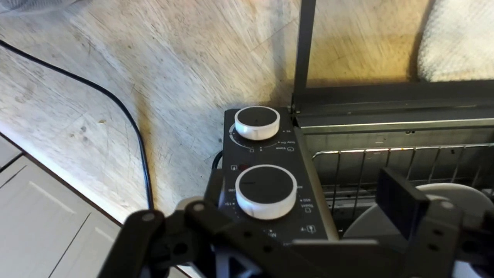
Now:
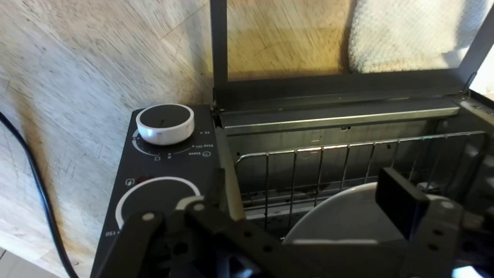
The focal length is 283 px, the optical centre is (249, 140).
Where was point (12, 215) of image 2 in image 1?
[122, 190]
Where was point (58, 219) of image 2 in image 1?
[154, 196]
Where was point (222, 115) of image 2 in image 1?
[298, 117]
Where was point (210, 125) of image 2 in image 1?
[290, 125]
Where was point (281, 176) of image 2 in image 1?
[345, 173]
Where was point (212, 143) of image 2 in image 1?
[294, 140]
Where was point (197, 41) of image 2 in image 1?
[280, 53]
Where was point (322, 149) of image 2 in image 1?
[389, 150]
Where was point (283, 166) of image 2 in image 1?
[349, 164]
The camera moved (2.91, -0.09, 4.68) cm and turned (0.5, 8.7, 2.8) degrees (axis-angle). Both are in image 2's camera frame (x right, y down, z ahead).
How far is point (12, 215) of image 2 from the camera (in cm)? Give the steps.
Match in image 1: (122, 190)
Lens distortion: small
With the camera's turn undone = (122, 190) rotated by (-0.5, -8.7, -2.8) degrees = (69, 205)
Shift in x = 69 − 12 = 57 px
Pixels from centre = 69 − 249 = -180 px
Depth = (focal length × move right − pixels from centre × move ahead) ÷ shift = (283 × 2.91 − (-180) × 4.68) ÷ 57 = (823.53 − (-842.4)) ÷ 57 = 1665.93 ÷ 57 = 29.2 cm
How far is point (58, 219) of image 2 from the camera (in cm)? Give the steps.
Match in image 1: (154, 196)
Lens distortion: small
With the camera's turn undone = (154, 196) rotated by (-0.5, -8.7, -2.8) degrees = (106, 208)
Shift in x = 106 − 58 = 48 px
Pixels from centre = 106 − 249 = -143 px
Depth = (focal length × move right − pixels from centre × move ahead) ÷ shift = (283 × 2.91 − (-143) × 4.68) ÷ 48 = (823.53 − (-669.24)) ÷ 48 = 1492.77 ÷ 48 = 31.1 cm
